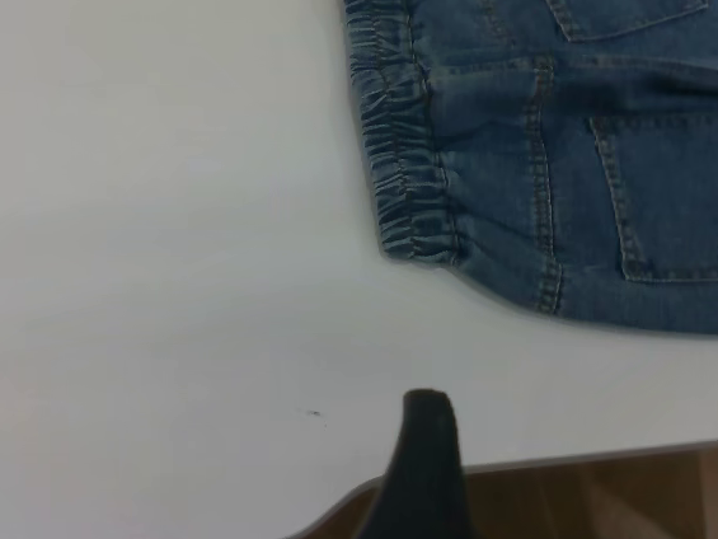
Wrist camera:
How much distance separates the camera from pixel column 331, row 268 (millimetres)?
That's 448 mm.

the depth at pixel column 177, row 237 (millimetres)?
I'd estimate 455 mm.

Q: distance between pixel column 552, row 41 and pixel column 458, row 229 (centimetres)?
~15 cm

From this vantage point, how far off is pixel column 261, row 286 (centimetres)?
The depth is 44 cm.

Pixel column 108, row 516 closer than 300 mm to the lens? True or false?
False

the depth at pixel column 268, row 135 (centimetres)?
Around 49 cm.

